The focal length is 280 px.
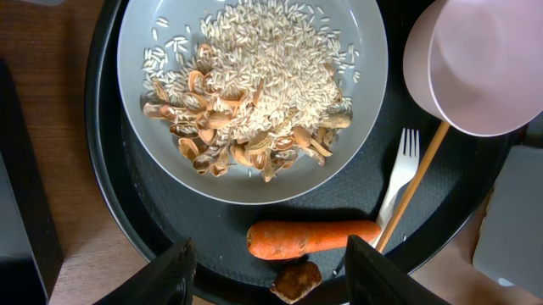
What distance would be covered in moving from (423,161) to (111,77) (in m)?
0.269

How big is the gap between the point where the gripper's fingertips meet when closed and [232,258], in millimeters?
173

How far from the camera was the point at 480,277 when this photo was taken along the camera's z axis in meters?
0.363

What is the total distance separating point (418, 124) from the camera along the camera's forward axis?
255mm

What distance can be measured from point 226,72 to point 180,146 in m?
0.063

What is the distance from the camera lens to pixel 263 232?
22.5 centimetres

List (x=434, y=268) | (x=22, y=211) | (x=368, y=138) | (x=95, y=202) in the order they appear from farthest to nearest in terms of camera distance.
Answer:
(x=434, y=268) → (x=368, y=138) → (x=95, y=202) → (x=22, y=211)

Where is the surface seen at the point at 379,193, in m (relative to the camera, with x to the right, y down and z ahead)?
(0.106, 0.040, 0.271)

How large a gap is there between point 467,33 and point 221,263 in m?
0.294

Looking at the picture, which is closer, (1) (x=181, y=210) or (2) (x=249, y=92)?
(2) (x=249, y=92)

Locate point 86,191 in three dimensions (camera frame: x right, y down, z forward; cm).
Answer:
(-13.9, 2.8, 20.5)

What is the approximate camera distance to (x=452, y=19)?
22.4 centimetres

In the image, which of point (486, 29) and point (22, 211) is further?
point (486, 29)

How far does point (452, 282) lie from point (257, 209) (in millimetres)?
294

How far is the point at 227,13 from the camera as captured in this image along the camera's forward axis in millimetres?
181

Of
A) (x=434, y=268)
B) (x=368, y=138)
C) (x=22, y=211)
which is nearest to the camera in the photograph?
(x=22, y=211)

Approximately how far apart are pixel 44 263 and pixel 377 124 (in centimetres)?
27.3

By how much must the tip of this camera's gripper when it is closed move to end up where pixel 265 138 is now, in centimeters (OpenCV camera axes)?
(-0.4, -4.4, 9.8)

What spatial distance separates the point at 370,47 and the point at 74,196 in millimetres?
249

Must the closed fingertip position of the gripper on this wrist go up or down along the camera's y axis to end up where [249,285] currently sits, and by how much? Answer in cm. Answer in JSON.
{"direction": "down", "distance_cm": 9.5}

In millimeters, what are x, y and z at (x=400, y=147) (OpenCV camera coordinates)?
(118, -5, 253)

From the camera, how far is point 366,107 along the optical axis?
0.222 metres

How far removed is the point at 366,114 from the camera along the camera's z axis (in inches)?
8.76

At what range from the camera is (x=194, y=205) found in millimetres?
227

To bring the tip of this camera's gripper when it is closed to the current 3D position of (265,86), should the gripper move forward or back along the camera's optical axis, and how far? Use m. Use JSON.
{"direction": "forward", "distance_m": 0.090}

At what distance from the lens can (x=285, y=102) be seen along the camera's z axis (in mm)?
192

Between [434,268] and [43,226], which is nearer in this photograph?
[43,226]
